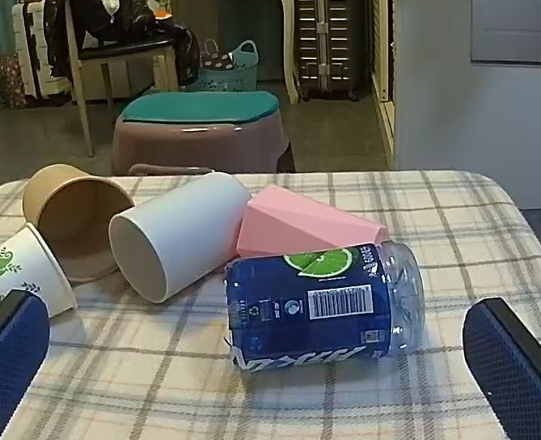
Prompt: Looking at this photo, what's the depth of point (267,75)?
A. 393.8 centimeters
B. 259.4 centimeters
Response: B

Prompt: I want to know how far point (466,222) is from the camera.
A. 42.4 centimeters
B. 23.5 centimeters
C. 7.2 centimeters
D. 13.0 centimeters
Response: A

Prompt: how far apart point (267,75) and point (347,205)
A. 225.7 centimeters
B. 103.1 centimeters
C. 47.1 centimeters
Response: A

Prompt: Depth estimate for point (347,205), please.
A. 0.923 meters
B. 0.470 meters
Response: B

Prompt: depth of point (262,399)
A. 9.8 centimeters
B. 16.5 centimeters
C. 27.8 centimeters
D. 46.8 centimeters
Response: C

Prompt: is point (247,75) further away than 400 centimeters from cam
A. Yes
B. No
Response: B

